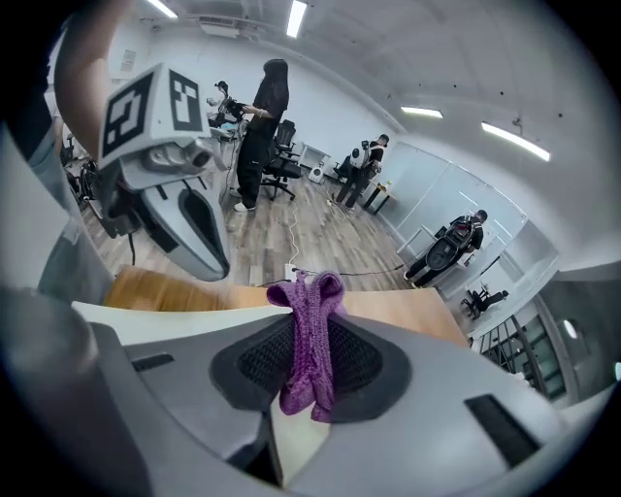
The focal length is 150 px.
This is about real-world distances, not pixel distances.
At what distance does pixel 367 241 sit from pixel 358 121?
3.70 meters

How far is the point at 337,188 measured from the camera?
13.362 feet

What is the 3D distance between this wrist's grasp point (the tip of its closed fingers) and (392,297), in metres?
0.36

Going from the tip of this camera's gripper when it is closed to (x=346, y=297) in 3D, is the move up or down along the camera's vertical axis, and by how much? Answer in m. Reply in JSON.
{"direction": "down", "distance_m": 0.064}

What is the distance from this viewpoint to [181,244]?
0.09 meters

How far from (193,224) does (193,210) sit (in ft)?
0.10

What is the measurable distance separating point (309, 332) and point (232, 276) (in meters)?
1.05

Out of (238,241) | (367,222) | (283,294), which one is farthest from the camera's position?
(367,222)

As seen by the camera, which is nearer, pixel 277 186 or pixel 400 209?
pixel 277 186

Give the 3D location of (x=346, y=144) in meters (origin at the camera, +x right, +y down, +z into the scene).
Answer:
(1.017, -2.985, 3.824)

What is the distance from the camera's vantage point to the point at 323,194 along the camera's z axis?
314.0 cm

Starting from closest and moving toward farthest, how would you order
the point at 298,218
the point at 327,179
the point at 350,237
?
1. the point at 298,218
2. the point at 350,237
3. the point at 327,179

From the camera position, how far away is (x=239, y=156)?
1219 mm

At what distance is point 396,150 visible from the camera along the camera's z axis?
3.85 meters

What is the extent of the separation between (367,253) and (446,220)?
233.6cm

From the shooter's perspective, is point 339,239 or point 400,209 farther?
point 400,209

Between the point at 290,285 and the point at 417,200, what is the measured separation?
4.28 metres

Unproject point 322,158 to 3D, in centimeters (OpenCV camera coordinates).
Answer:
(27.7, -242.4, 381.2)

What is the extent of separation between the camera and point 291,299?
0.10 metres

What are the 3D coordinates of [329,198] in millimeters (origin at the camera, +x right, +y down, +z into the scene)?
(367, -1008, 3150)

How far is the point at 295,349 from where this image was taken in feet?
0.28

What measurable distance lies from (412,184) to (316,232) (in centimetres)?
337.4

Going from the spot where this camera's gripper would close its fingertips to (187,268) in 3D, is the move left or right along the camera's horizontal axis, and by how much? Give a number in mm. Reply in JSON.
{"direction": "left", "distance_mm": 107}

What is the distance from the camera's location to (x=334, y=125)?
344.5 cm

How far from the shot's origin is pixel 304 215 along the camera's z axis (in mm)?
2046

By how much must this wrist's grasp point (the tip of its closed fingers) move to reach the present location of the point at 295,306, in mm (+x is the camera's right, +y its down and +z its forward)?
(-6, -8, -6)

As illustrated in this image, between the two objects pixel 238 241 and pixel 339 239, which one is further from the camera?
pixel 339 239
